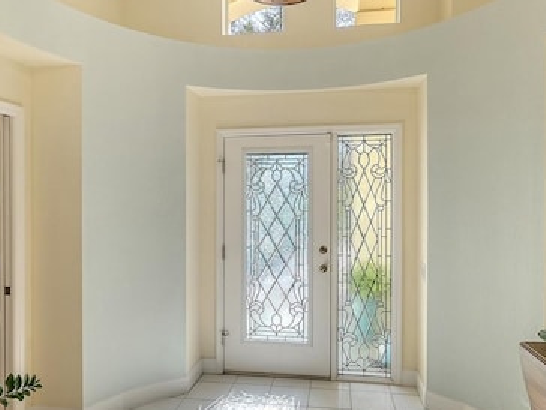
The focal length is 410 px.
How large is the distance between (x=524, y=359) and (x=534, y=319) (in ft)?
1.17

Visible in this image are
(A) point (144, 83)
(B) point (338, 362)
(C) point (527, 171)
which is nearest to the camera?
(C) point (527, 171)

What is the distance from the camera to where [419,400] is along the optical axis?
3.12m

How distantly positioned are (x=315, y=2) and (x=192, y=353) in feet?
10.0

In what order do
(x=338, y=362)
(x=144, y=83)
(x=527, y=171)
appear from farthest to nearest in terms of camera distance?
1. (x=338, y=362)
2. (x=144, y=83)
3. (x=527, y=171)

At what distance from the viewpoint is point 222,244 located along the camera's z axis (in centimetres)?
355

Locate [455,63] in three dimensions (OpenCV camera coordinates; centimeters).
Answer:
(119, -93, 273)

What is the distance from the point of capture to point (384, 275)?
11.2ft

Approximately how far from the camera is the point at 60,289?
2.67m

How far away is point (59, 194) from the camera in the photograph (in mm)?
2640

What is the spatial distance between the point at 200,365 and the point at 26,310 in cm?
148

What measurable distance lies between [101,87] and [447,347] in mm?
2908

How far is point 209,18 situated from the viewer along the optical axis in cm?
354

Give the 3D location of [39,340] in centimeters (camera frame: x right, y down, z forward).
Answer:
(-153, 88, 270)

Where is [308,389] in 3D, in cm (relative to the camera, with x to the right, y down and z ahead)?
(27, 144, 328)

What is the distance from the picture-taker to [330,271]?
11.2ft

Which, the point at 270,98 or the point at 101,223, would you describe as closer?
the point at 101,223

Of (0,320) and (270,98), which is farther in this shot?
(270,98)

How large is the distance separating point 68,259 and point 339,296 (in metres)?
2.07

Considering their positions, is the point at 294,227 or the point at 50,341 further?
the point at 294,227

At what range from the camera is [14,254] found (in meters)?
2.56

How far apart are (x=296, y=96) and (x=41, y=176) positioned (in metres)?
1.98

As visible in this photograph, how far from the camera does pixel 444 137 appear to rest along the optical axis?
281 cm
